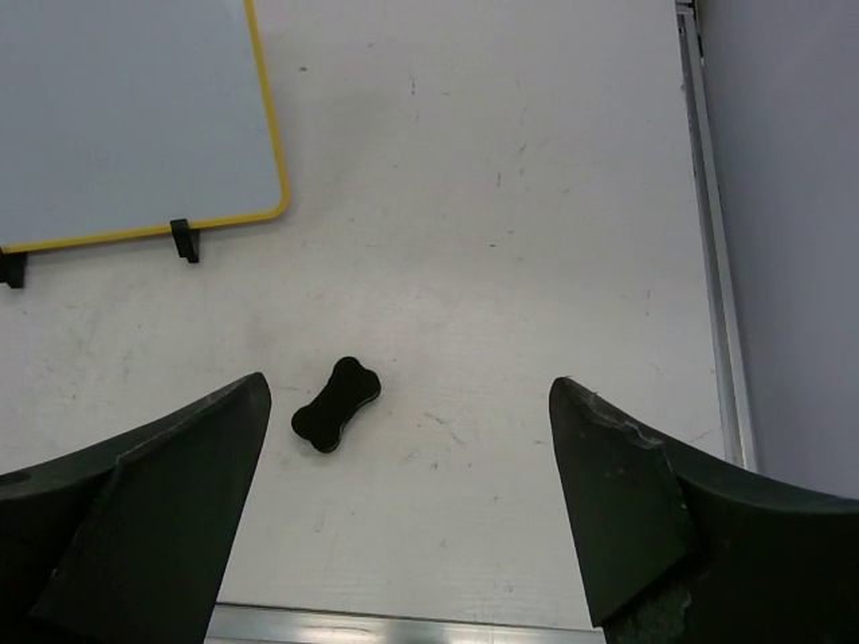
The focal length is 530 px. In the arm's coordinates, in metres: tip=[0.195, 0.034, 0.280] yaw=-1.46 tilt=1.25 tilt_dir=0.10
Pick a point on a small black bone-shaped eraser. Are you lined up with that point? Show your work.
Small black bone-shaped eraser: pixel (353, 385)
Spot straight below the gripper: (414, 475)
Error right in the image ~ -0.048 m
Error up in the image ~ 0.065 m
Image right, in the arm's axes = (cos(yaw), sin(yaw)) = (cos(-1.46), sin(-1.46)) = (0.111, -0.994)
Image up, in the arm's axes = (-sin(yaw), cos(yaw)) = (0.994, 0.111)
Move = error right * image right + error up * image up = -0.048 * (0.111, -0.994) + 0.065 * (0.994, 0.111) = (0.059, 0.055) m
Goal = tip + move = (0.195, 0.034) + (0.059, 0.055) = (0.254, 0.089) m
Distance to move = sqrt(0.059**2 + 0.055**2) = 0.081 m
Lined up (within 0.02 m)? 0.081 >= 0.02, so no
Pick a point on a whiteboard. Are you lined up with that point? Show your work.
Whiteboard: pixel (138, 126)
Spot straight below the gripper: (414, 475)
Error right in the image ~ -0.222 m
Error up in the image ~ 0.256 m
Image right, in the arm's axes = (cos(yaw), sin(yaw)) = (cos(-1.46), sin(-1.46)) = (0.111, -0.994)
Image up, in the arm's axes = (-sin(yaw), cos(yaw)) = (0.994, 0.111)
Move = error right * image right + error up * image up = -0.222 * (0.111, -0.994) + 0.256 * (0.994, 0.111) = (0.230, 0.249) m
Goal = tip + move = (0.195, 0.034) + (0.230, 0.249) = (0.425, 0.283) m
Distance to move = sqrt(0.230**2 + 0.249**2) = 0.339 m
Lined up (within 0.02 m)? 0.339 >= 0.02, so no
